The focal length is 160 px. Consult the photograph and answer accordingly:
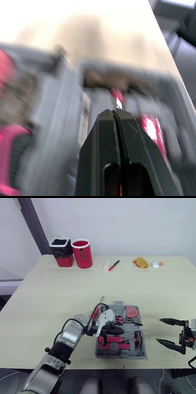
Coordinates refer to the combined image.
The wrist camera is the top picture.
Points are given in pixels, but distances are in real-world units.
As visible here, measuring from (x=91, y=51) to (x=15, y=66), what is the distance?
0.374ft

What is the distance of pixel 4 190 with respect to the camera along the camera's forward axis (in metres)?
0.098

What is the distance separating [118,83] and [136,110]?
0.128 ft

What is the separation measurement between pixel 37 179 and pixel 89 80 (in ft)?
0.352

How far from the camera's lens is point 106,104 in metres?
0.161

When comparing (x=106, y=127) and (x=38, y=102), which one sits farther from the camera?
(x=38, y=102)

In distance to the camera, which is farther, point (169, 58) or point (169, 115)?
point (169, 58)

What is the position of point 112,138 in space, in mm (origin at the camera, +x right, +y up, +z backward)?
(6, -16, -63)

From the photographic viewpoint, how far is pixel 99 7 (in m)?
0.359

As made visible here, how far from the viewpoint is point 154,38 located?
1.031 feet

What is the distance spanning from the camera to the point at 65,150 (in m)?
0.125

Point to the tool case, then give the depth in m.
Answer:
(60, 122), 0.138 m

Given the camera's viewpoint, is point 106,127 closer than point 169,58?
Yes

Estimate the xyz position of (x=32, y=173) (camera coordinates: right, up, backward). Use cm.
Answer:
(-4.5, -5.2, -10.8)

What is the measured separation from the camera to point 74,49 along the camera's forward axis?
24.1 centimetres

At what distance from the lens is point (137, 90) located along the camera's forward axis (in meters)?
0.179

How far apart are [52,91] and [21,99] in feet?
0.094

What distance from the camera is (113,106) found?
0.161 m
